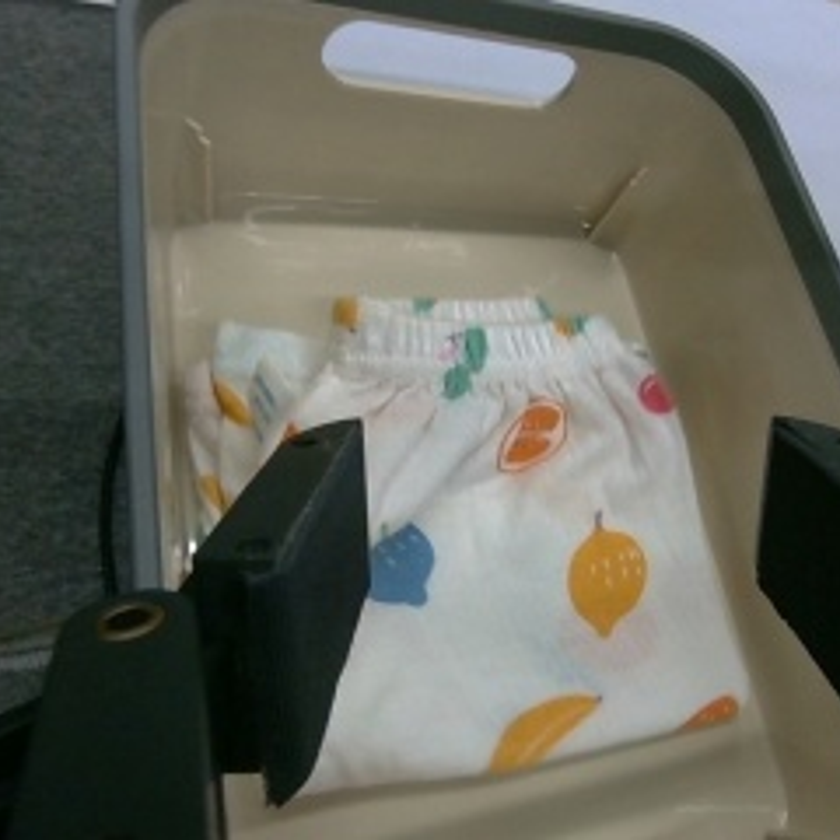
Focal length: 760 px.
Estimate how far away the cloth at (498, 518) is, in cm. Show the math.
Physical size ≈ 14.5 cm
Opposite edges: (473, 299), (528, 769)
Size in pixels = sqrt((528 - 473)^2 + (769 - 299)^2) = 473 px
Depth = focal length * physical size / size in pixels = 760 * 14.5 / 473 = 23.3 cm
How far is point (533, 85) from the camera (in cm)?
34.8
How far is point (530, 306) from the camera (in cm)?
26.7
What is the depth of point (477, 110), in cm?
25.8
